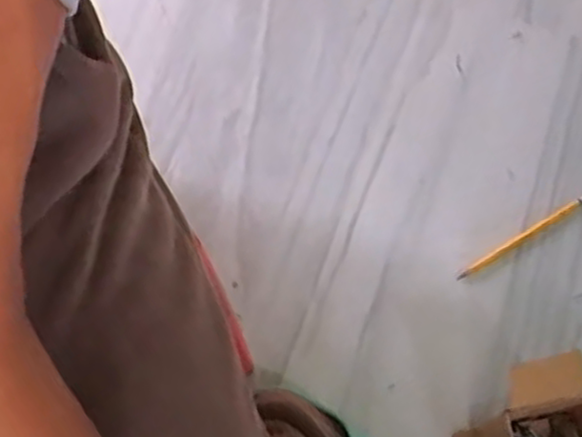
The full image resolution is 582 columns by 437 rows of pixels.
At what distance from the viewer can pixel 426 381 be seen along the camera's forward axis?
0.783 m

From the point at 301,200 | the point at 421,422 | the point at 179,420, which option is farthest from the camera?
the point at 301,200

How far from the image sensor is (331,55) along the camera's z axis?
0.968 m

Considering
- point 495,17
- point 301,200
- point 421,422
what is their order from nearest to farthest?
point 421,422 → point 301,200 → point 495,17

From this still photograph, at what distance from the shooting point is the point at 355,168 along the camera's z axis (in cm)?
89.8

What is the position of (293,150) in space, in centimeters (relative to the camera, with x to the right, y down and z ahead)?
(0.4, -8.3, 90.9)

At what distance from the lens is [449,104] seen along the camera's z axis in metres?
0.944

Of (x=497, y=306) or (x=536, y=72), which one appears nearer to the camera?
(x=497, y=306)

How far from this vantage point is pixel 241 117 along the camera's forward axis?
922 millimetres

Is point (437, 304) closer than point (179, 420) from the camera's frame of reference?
No

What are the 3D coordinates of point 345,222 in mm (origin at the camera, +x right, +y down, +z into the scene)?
(63, 5, 856)

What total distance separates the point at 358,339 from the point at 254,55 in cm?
38.9

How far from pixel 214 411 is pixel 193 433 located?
0.017 meters

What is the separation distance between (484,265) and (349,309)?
0.531ft

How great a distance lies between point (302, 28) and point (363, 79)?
0.109 m

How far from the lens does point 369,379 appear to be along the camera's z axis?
800 mm

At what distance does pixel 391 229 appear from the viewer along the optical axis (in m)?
0.857

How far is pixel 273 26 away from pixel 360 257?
34.0 cm

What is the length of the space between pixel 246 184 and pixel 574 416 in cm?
43.6

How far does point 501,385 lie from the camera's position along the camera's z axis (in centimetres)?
75.1

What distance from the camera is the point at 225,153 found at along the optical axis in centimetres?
89.6

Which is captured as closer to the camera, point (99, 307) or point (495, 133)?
point (99, 307)

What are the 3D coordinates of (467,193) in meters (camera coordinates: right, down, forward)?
(0.209, -0.030, 0.877)
